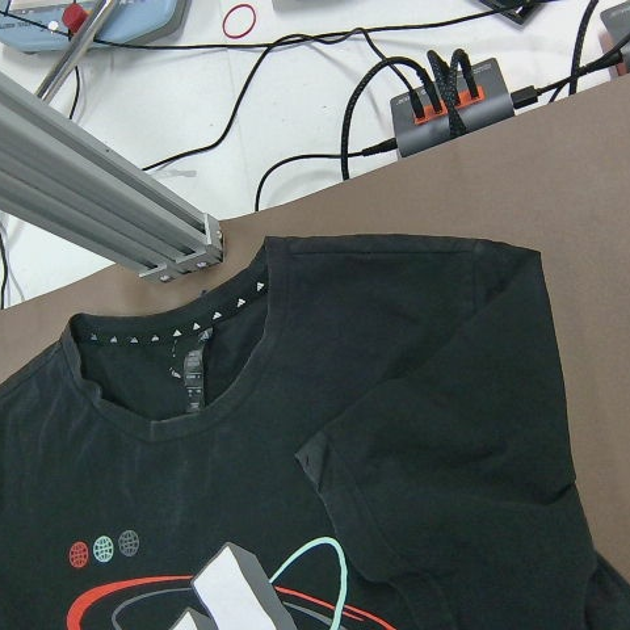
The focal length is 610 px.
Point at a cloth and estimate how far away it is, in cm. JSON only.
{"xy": [360, 393], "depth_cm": 38.8}
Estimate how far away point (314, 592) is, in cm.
37.1
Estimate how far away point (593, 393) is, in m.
0.34
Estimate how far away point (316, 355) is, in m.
0.41
